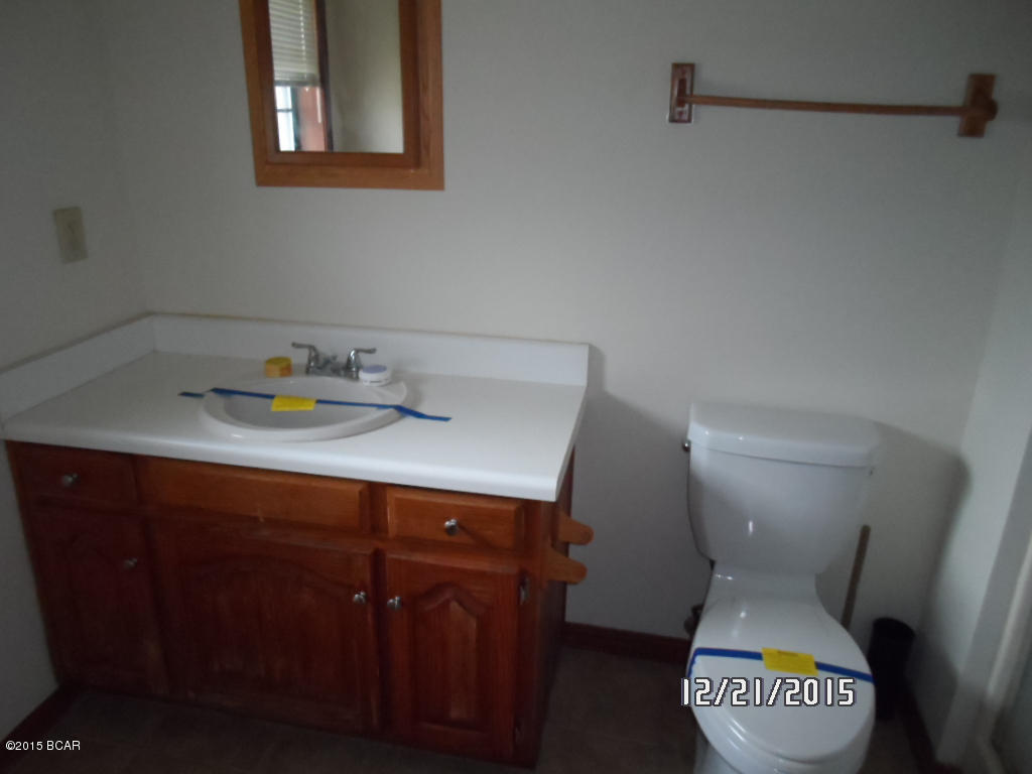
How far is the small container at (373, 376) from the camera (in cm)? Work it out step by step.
Opposite edges: (358, 375), (392, 375)
Real size ≈ 8.4 cm
Size in pixels = 392 - 358 = 34 px
Focal length ≈ 750 px
Distance = focal length · real size / size in pixels = 750 · 8.4 / 34 = 185.3 cm
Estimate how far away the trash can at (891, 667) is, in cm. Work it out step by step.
Opposite edges: (896, 618), (879, 719)
Real size ≈ 26.3 cm
Size in pixels = √((896 - 879)² + (719 - 618)²) = 102 px
Distance = focal length · real size / size in pixels = 750 · 26.3 / 102 = 193.4 cm
